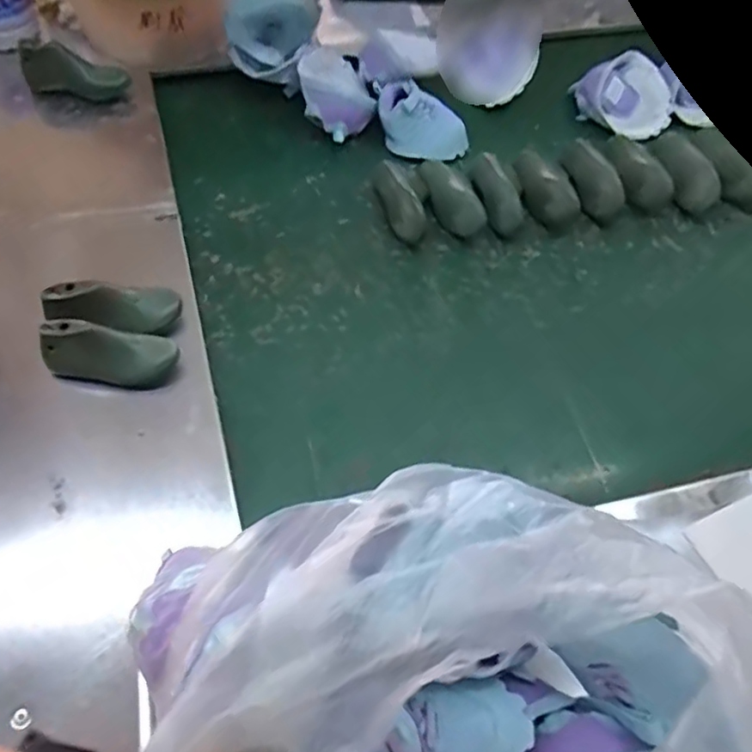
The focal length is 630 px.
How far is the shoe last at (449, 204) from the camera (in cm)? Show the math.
Edges: (428, 161), (472, 236)
True size ≈ 11.7 cm
Size in the image = sqrt((472 - 428)^2 + (236 - 161)^2) = 87 px
Distance from the camera = focal length * true size / size in the image = 630 * 11.7 / 87 = 84.7 cm
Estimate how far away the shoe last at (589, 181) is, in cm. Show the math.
Edges: (575, 139), (612, 219)
True size ≈ 12.2 cm
Size in the image = sqrt((612 - 575)^2 + (219 - 139)^2) = 88 px
Distance from the camera = focal length * true size / size in the image = 630 * 12.2 / 88 = 87.3 cm
